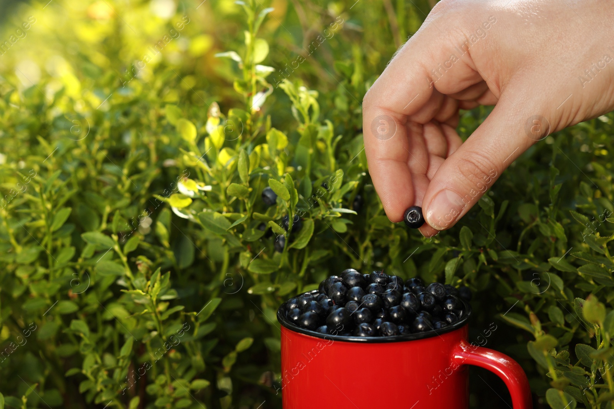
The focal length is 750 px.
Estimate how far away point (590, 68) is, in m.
0.346
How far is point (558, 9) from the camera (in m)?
0.349
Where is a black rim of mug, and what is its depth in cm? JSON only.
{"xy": [374, 340], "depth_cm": 31.2}
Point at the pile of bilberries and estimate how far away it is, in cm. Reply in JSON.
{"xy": [376, 305], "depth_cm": 33.2}
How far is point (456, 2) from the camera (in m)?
0.372
